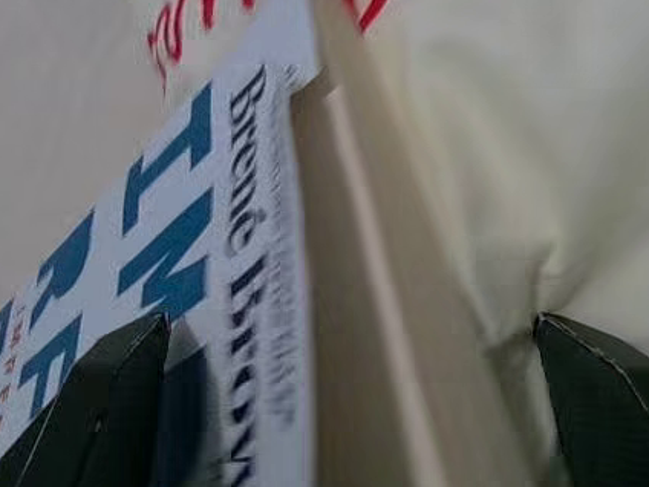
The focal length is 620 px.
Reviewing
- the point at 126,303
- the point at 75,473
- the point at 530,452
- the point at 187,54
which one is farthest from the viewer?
the point at 187,54

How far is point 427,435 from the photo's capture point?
0.292 feet

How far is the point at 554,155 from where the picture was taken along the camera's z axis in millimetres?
108

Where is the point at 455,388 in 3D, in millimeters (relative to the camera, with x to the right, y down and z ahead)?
(20, 22, 93)

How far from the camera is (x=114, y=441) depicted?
0.261ft

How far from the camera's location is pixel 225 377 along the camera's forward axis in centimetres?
10.0

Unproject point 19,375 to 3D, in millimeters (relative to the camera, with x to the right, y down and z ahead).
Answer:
(-87, 38, 171)

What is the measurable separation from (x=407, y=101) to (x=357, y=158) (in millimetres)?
31

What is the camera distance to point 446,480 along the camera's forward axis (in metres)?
0.085

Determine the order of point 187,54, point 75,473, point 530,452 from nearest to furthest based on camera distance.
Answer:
point 75,473
point 530,452
point 187,54

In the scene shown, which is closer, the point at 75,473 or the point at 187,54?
the point at 75,473

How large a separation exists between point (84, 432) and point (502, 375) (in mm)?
66

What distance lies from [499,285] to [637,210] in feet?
0.083

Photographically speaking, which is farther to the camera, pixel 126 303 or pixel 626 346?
pixel 126 303

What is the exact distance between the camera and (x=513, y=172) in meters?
0.114

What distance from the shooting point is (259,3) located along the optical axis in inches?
6.85

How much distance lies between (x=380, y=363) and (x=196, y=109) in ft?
0.291

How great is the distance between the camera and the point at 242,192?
0.365 ft

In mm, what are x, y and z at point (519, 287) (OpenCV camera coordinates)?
(35, 8, 110)

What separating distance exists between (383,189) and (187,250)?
0.135 feet

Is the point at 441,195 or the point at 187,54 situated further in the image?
the point at 187,54

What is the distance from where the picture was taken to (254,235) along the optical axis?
10.5 cm
